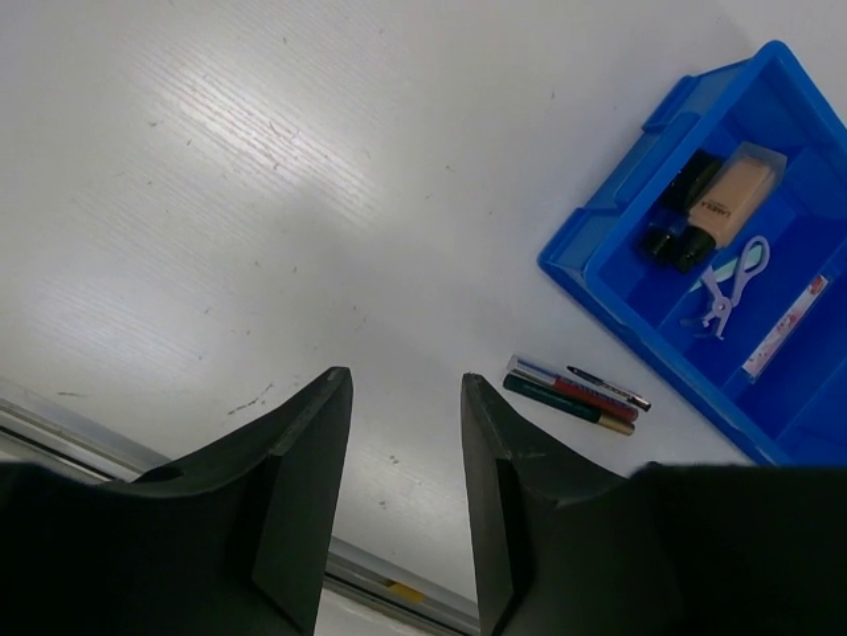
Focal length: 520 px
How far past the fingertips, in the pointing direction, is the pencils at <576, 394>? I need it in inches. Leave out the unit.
6.0
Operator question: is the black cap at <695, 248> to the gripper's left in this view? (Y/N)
N
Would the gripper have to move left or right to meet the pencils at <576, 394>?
right
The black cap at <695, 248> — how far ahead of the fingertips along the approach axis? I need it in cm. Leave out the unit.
19.3
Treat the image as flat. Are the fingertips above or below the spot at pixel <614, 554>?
above
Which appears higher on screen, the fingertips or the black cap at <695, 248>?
the black cap at <695, 248>
